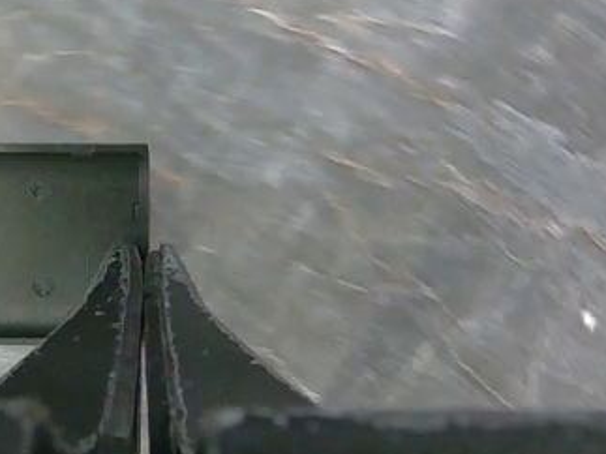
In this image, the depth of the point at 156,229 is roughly 19.9 cm.
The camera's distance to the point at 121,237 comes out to 14.9 cm.
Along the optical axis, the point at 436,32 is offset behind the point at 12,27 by 3.0 cm.
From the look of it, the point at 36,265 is 14.7 cm from the camera.
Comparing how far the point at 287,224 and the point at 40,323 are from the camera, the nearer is the point at 40,323.
